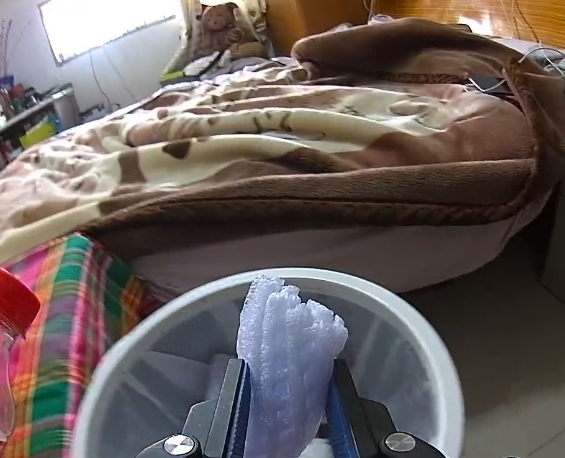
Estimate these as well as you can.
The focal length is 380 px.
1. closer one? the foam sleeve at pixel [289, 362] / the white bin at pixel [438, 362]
the foam sleeve
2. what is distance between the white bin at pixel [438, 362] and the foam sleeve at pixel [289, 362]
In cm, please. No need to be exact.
13 cm
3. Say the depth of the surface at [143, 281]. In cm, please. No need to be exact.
52 cm
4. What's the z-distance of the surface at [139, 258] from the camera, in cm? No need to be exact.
52 cm
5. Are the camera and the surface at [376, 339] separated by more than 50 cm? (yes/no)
no
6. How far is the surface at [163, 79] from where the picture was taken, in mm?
2216 mm
